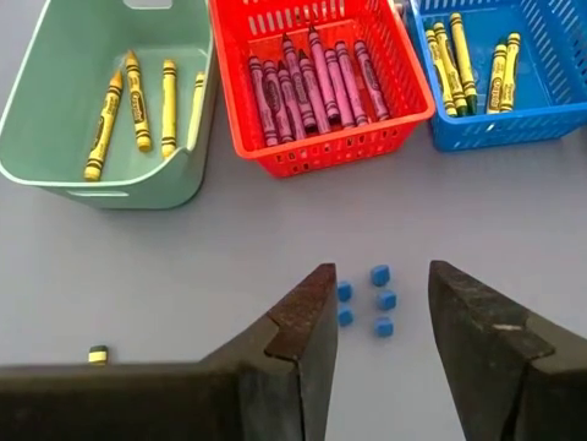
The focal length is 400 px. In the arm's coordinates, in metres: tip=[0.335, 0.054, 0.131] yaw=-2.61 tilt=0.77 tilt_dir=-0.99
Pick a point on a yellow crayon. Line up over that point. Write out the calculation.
Yellow crayon: at (93, 169)
Where the gripper would land: (374, 345)
Offset right in the image ~ -0.185 m
Offset up in the image ~ 0.111 m
Image right, in the arm's axes = (cos(yaw), sin(yaw)) = (cos(-2.61), sin(-2.61)) = (-0.862, -0.507)
Image up, in the arm's axes = (-sin(yaw), cos(yaw)) = (0.507, -0.862)
Move = offset right * image right + offset up * image up = -0.185 * (-0.862, -0.507) + 0.111 * (0.507, -0.862) = (0.216, -0.002) m
Goal = tip + move = (0.335, 0.054) + (0.216, -0.002) = (0.551, 0.052) m
Length of the move = sqrt(0.216**2 + (-0.002)**2) = 0.216 m
Lined up before the move (within 0.02 m)? 0.216 >= 0.02, so no
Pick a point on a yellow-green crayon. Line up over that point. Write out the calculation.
Yellow-green crayon: at (457, 93)
Where the gripper would land: (374, 345)
Offset right in the image ~ 0.062 m
Offset up in the image ~ 0.167 m
Image right, in the arm's axes = (cos(yaw), sin(yaw)) = (cos(-2.61), sin(-2.61)) = (-0.862, -0.507)
Image up, in the arm's axes = (-sin(yaw), cos(yaw)) = (0.507, -0.862)
Move = offset right * image right + offset up * image up = 0.062 * (-0.862, -0.507) + 0.167 * (0.507, -0.862) = (0.031, -0.175) m
Goal = tip + move = (0.335, 0.054) + (0.031, -0.175) = (0.366, -0.121) m
Length of the move = sqrt(0.031**2 + (-0.175)**2) = 0.178 m
Lined up before the move (within 0.02 m)? 0.178 >= 0.02, so no
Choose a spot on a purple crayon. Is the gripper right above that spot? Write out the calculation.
Purple crayon: at (362, 54)
Where the gripper would land: (374, 345)
Offset right in the image ~ -0.004 m
Offset up in the image ~ 0.205 m
Image right, in the arm's axes = (cos(yaw), sin(yaw)) = (cos(-2.61), sin(-2.61)) = (-0.862, -0.507)
Image up, in the arm's axes = (-sin(yaw), cos(yaw)) = (0.507, -0.862)
Move = offset right * image right + offset up * image up = -0.004 * (-0.862, -0.507) + 0.205 * (0.507, -0.862) = (0.107, -0.175) m
Goal = tip + move = (0.335, 0.054) + (0.107, -0.175) = (0.442, -0.121) m
Length of the move = sqrt(0.107**2 + (-0.175)**2) = 0.205 m
Lined up (within 0.02 m)? 0.205 >= 0.02, so no
